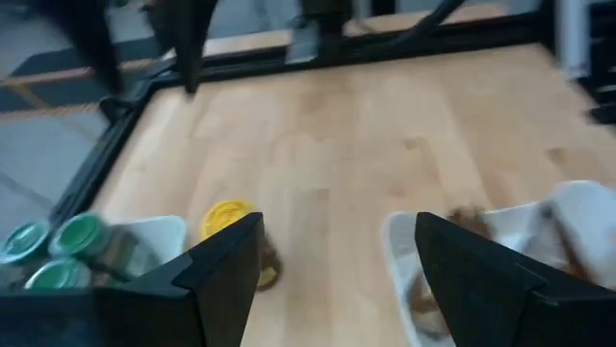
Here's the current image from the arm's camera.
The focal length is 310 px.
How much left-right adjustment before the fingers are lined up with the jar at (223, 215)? left 3.4 in
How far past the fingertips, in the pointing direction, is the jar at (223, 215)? 5.7 in
